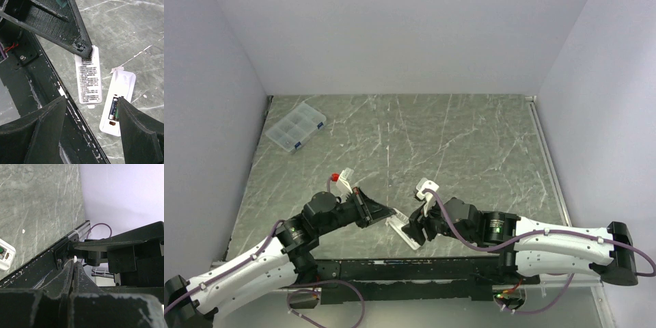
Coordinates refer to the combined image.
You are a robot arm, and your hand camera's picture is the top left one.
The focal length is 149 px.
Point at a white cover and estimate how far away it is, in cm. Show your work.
Location: (89, 82)
Endpoints: (76, 76), (100, 74)
Apparent size = √((100 − 76)² + (76 − 74)²) = 24 px
Actual size ≈ 2.4 cm
Distance = focal length × actual size / apparent size = 149 × 2.4 / 24 = 14.9 cm
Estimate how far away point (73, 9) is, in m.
0.132
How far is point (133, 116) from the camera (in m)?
0.092
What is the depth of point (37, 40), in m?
0.393
